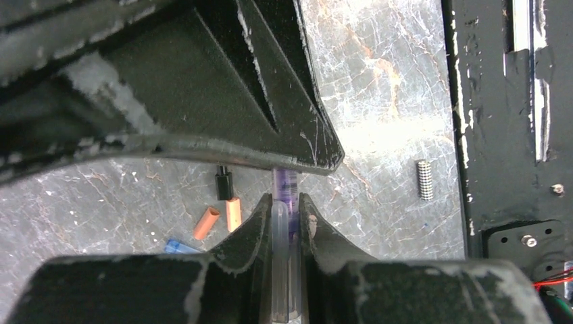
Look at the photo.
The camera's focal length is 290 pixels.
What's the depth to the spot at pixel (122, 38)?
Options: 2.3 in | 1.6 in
2.3 in
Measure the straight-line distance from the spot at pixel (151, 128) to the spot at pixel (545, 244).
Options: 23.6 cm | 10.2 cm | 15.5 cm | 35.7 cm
35.7 cm
